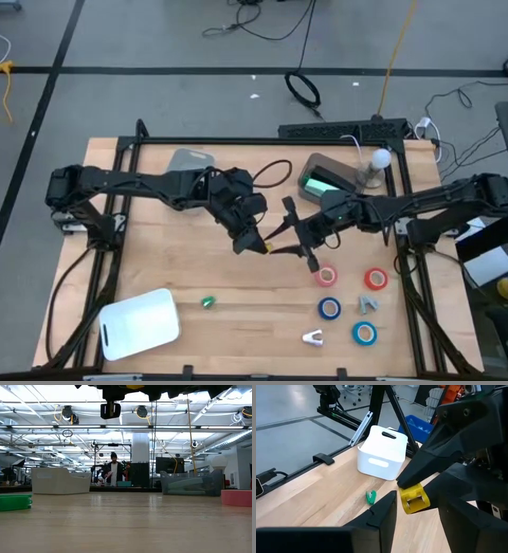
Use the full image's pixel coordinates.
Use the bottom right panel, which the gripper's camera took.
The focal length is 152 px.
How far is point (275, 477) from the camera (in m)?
0.359
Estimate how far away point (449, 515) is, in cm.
8.4
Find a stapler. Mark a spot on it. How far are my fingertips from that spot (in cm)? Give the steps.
Where the fingertips would meet: at (416, 495), depth ≈ 10.9 cm
Stapler: at (414, 498), depth ≈ 10.2 cm
Forward = object depth - fingertip depth = 10.2 - 10.9 = -0.7 cm
Right of the fingertips ≈ -0.2 cm
Down from the fingertips ≈ 0.1 cm
Straight-line distance = √(forward² + right² + down²) = √((-0.7)² + (-0.2)² + 0.1²) = 0.7 cm
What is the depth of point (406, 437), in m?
0.558
